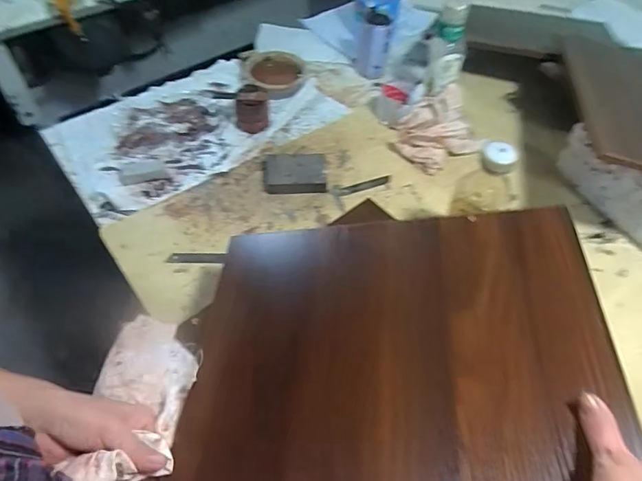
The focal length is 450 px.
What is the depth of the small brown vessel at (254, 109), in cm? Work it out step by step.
Opposite edges: (252, 84), (252, 134)
Real size: about 9.5 cm
Apparent size = 134 - 84 = 50 px
Depth = focal length * real size / apparent size = 450 * 9.5 / 50 = 85.5 cm
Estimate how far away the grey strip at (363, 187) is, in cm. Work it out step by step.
Opposite edges: (337, 193), (390, 178)
Real size: about 9.1 cm
Apparent size = sqrt((390 - 337)^2 + (193 - 178)^2) = 55 px
Depth = focal length * real size / apparent size = 450 * 9.1 / 55 = 74.5 cm
